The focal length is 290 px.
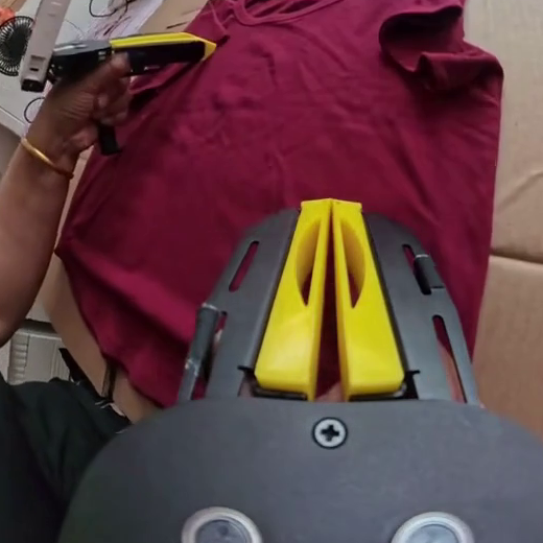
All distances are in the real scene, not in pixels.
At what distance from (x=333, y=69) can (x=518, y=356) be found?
27.8 cm

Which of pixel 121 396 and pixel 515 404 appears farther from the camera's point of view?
pixel 121 396

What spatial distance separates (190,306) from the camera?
0.26 m

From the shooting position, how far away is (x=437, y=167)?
0.17 m

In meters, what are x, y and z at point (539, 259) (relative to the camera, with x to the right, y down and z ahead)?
(0.161, 0.002, 0.131)

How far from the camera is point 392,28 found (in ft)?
0.61

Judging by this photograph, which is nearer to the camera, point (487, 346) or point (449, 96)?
point (487, 346)

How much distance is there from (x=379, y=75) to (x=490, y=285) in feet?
0.64

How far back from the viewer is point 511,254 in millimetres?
141

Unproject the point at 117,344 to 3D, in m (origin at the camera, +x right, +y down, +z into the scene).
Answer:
(-0.172, 0.086, 0.309)

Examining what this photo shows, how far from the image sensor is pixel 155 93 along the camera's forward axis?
376 millimetres

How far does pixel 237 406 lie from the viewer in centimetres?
5.7

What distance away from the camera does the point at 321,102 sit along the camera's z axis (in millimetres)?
224

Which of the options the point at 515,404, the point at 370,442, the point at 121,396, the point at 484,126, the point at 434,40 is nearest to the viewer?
the point at 370,442

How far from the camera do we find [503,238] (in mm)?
144

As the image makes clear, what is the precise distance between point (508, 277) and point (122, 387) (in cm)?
37.5

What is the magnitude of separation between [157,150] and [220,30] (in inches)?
8.64

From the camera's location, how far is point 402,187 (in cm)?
17.8

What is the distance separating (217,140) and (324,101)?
11.7cm

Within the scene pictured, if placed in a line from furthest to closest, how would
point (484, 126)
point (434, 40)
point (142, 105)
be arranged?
point (142, 105) → point (434, 40) → point (484, 126)

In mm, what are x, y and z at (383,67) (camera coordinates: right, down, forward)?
(94, -176, 199)

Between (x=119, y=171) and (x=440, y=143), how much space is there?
0.39 metres

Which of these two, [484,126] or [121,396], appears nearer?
[484,126]
